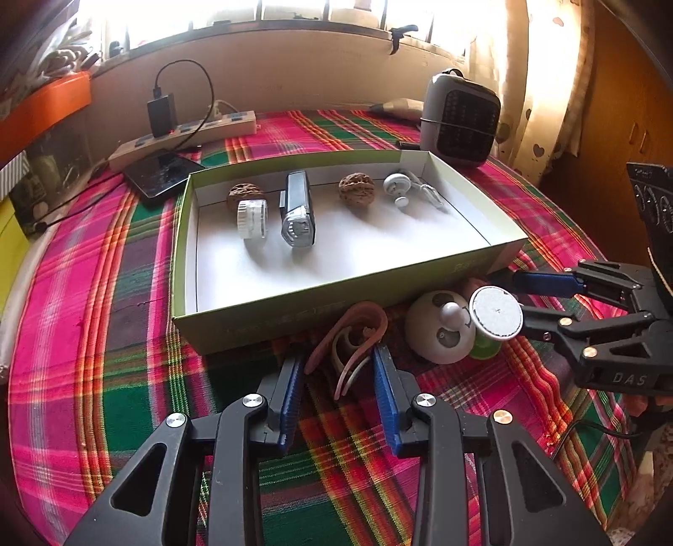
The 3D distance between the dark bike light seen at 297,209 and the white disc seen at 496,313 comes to 135 millimetres.
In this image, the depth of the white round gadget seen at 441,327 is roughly 126 millimetres.
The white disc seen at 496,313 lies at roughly 120 millimetres from the camera.
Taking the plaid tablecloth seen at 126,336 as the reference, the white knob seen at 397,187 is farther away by 97 millimetres.
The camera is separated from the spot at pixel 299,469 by 94 millimetres.
